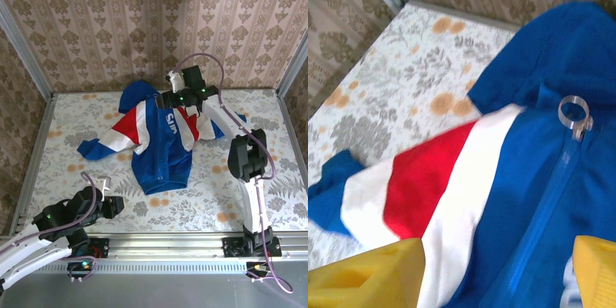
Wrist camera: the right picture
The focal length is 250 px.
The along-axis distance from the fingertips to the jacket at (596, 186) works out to 7.4 centimeters.
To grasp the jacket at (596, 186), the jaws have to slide right.
